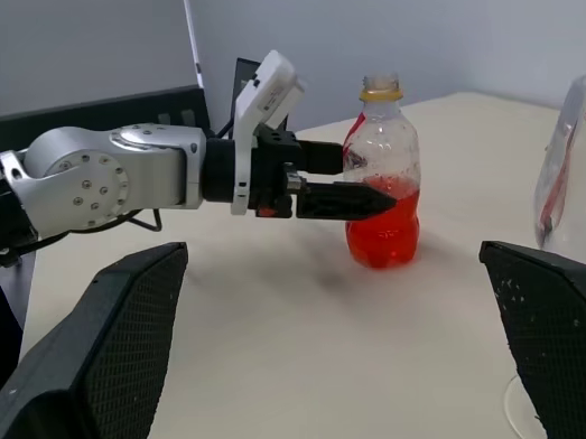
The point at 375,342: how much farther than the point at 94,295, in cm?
~22.9 centimetres.
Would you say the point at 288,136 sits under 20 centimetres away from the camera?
No.
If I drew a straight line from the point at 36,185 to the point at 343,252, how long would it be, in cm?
~24.1 centimetres.
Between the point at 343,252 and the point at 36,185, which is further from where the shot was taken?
The point at 343,252.
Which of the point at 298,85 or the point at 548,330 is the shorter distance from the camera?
The point at 548,330.
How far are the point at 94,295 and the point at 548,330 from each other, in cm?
~7.8 centimetres.
